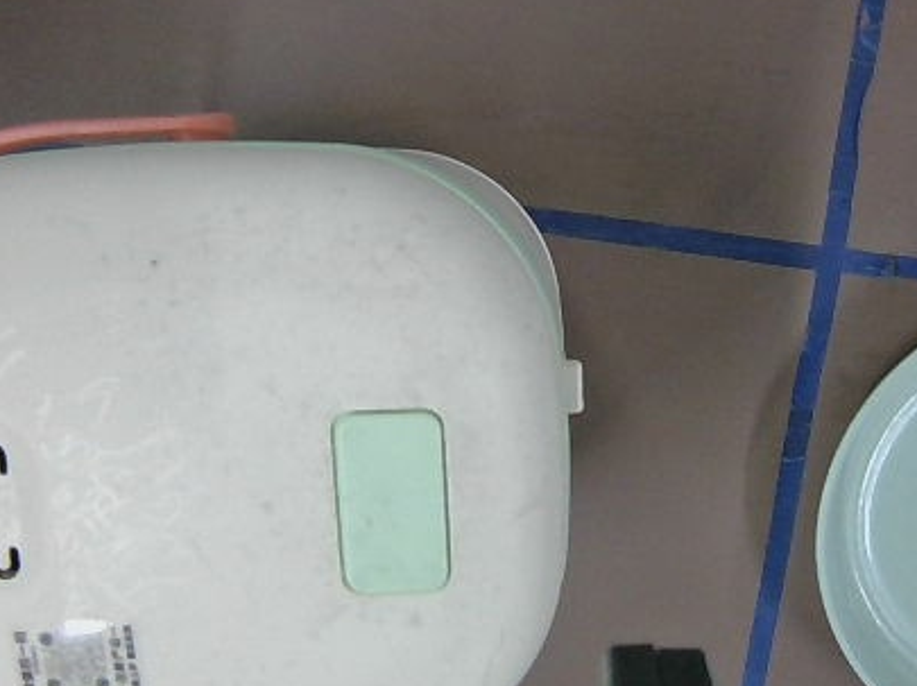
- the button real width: 2.6 cm
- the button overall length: 4.5 cm
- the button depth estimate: 24.5 cm
